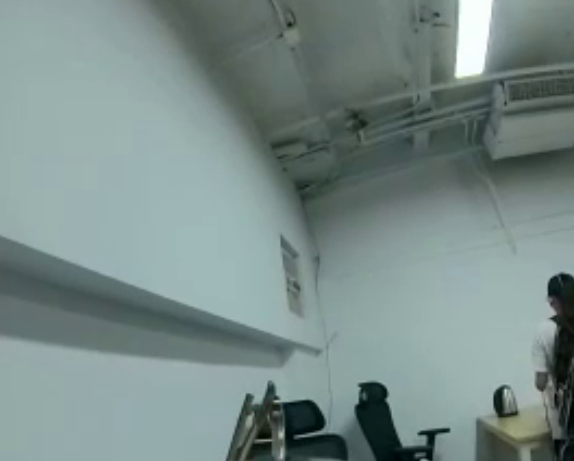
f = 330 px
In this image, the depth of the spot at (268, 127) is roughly 2.59 metres.
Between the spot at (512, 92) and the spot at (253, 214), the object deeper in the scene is the spot at (512, 92).
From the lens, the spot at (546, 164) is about 2.70 metres away.
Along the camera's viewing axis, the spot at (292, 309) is 2.15 metres out.
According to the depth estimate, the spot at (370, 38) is 2.15 metres from the camera.
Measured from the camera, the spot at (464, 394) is 2.20 metres away.
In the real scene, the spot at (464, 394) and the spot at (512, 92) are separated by 2.38 metres, point to point.
